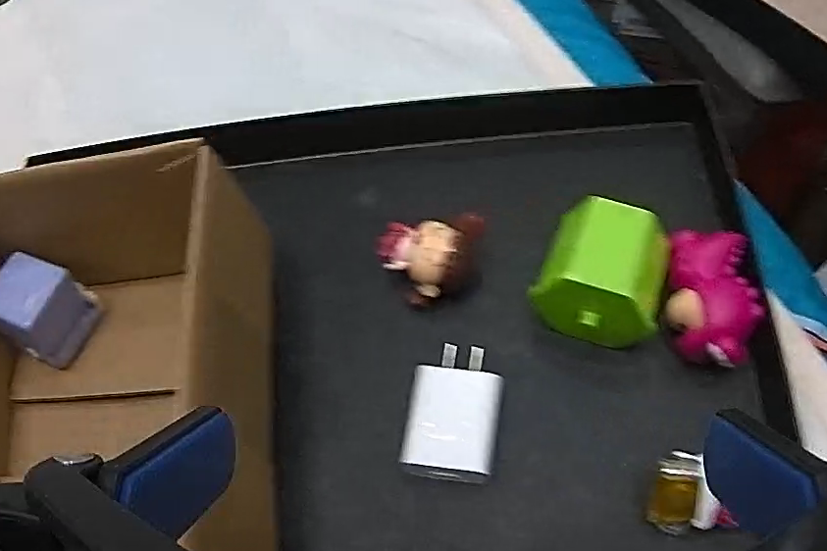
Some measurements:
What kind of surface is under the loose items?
A dark, flat tray with raised edges
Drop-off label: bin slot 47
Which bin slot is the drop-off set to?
Slot 47
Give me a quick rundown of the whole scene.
A gripper with blue-padded fingers is over a dark tray holding a small doll figure, a white plug-in charger, a green faceted container, a magenta toy and a little bottle of yellowish liquid. An open cardboard box on the left has a purple block-like item in it. White and blue fabric shows beyond the tray.
Can you estimate how far the black tray near [348, 176] is from the white charger near [450, 423]?
Best guess: 6 in.
Can you estimate how far the small yellow jar near [673, 491] is from the brown-haired doll near [432, 256]?
Just about 6 in.
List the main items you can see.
Cardboard box, purple block-like item, doll figure, charger, green container, magenta toy, small glass bottle
